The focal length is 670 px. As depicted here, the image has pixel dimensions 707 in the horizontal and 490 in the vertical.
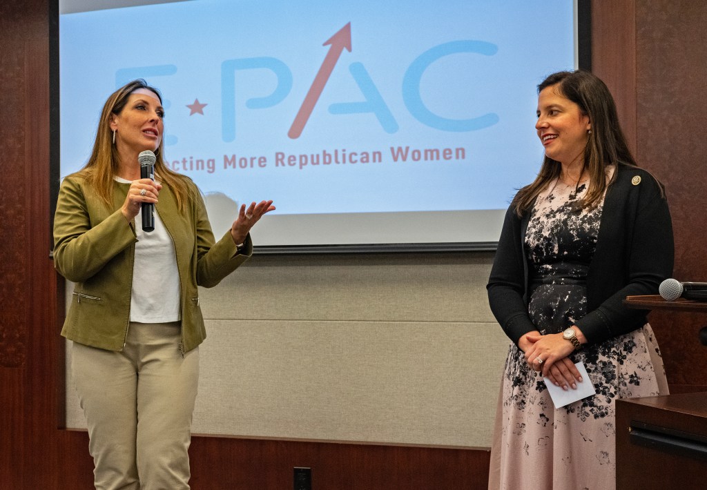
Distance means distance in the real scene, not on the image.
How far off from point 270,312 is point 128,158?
992 millimetres

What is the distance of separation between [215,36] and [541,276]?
187 centimetres

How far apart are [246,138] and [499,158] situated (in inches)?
42.6

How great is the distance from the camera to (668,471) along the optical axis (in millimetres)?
1193

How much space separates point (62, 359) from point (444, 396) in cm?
173

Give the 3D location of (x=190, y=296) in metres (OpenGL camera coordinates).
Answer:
(-0.51, -0.16, -2.08)

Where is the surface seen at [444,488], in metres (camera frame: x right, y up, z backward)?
(0.37, -0.97, -2.67)

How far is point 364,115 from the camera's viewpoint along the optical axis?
2.79 m

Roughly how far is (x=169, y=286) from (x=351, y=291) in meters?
0.94

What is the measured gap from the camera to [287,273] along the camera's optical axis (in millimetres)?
2869

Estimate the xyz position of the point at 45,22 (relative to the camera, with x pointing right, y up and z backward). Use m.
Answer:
(-1.42, 1.02, -3.08)

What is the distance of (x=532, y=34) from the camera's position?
2611mm

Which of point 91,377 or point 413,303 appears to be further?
point 413,303

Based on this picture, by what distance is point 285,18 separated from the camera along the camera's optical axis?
2871mm

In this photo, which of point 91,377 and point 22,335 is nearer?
point 91,377

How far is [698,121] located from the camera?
8.09ft

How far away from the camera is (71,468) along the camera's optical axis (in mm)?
2988

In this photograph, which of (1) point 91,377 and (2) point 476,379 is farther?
(2) point 476,379

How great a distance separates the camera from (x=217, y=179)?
293 cm

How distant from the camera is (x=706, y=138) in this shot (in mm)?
2459

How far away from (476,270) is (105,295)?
4.67 feet
